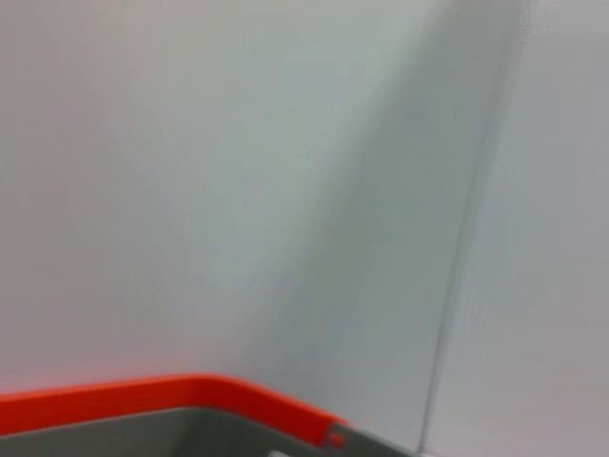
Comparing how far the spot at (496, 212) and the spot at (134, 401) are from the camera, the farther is the spot at (496, 212).
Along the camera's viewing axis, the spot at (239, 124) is 0.465 m out.
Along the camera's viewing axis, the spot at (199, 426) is 0.455 m out.
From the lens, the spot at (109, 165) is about 0.385 m away.
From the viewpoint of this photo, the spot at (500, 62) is 0.828 m away.
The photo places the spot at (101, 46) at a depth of 0.361 m.
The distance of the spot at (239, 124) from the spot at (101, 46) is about 0.131 m.
